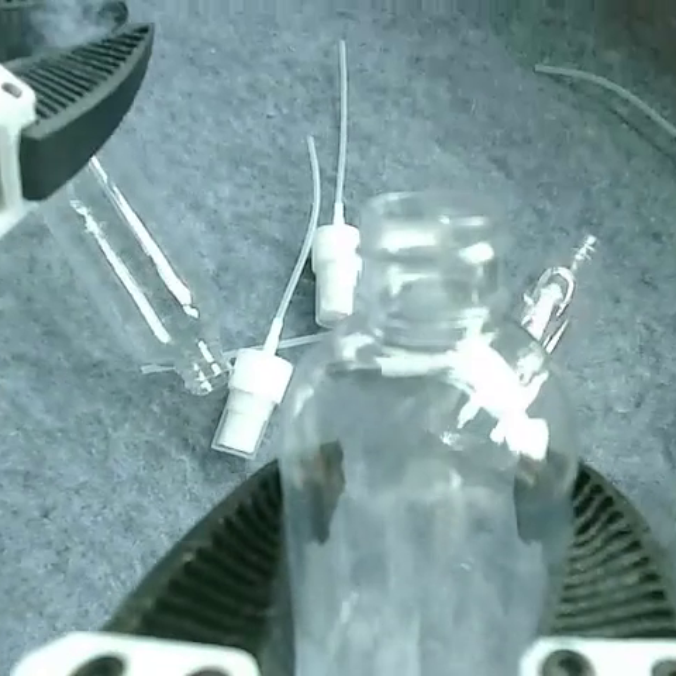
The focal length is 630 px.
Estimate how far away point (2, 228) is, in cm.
16.0
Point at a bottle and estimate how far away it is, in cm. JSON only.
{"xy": [152, 303], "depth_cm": 27.1}
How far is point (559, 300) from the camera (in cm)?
30.5
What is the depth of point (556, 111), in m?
0.343
